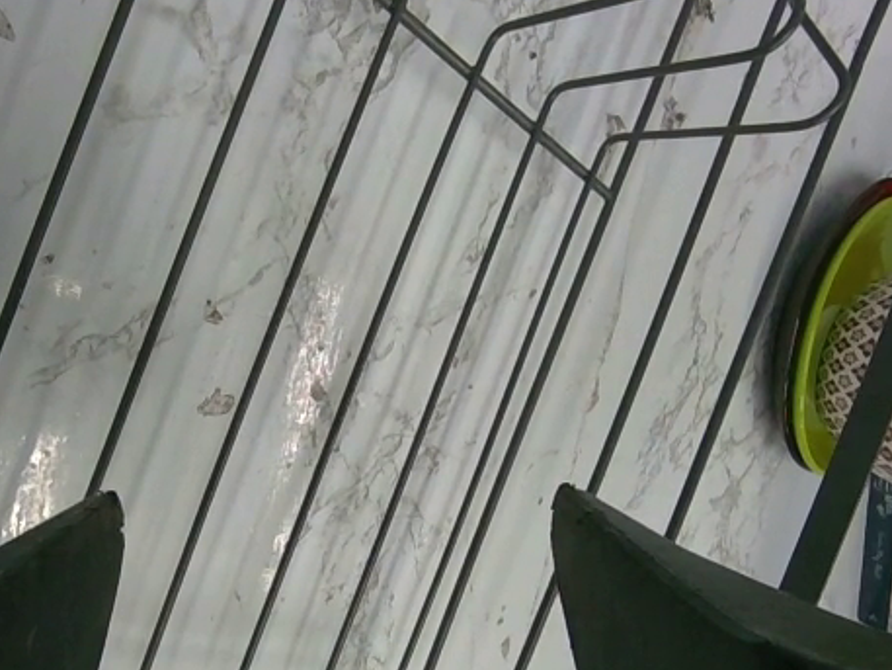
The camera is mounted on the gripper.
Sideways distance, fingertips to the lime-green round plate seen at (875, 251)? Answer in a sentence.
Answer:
Measured sideways from the fingers, the position of the lime-green round plate seen at (875, 251) is 284 millimetres to the right.
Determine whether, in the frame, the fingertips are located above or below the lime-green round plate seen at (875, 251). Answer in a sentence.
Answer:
The fingertips appear below the lime-green round plate seen at (875, 251) in the frame.
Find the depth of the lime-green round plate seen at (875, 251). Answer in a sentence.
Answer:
The z-distance from the camera to the lime-green round plate seen at (875, 251) is 400 millimetres.
